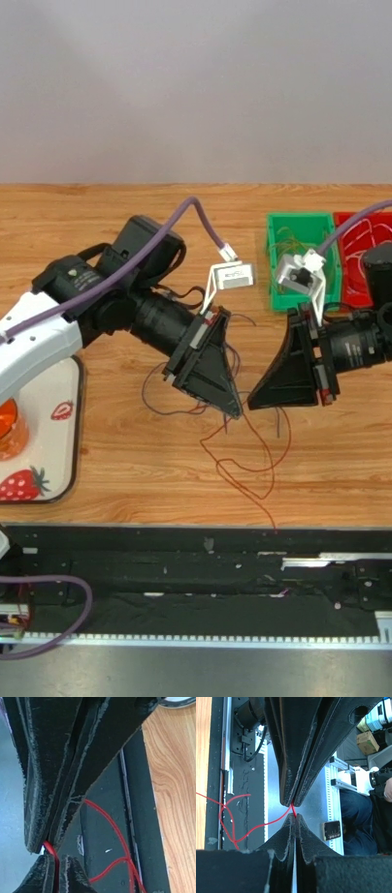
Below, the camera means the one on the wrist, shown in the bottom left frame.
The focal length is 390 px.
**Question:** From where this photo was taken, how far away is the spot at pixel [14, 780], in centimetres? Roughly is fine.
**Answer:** 61 centimetres

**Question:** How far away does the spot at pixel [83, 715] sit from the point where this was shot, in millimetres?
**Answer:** 113 millimetres

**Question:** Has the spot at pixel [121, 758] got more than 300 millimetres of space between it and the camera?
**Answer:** yes

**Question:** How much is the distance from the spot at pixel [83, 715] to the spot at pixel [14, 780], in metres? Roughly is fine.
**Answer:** 0.52 metres

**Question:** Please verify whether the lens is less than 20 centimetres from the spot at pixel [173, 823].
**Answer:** no

